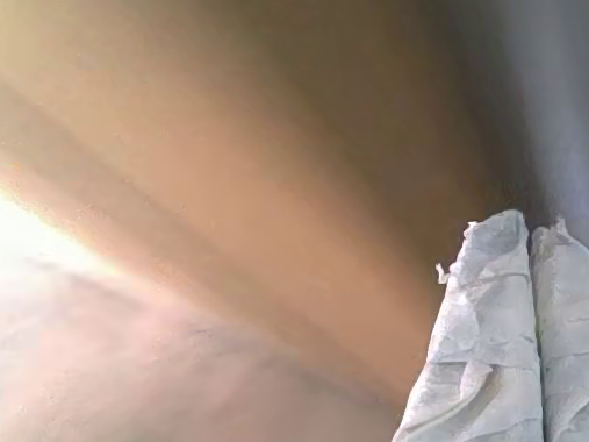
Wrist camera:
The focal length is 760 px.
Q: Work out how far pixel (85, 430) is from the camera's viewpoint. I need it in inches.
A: Around 35.6 in
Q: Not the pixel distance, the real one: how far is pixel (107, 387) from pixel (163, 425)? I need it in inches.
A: Around 3.7 in
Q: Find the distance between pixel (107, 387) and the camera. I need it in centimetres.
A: Around 91.8 cm
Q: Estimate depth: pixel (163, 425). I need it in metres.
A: Around 0.863 m
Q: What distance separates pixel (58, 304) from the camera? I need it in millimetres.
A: Around 1008 mm
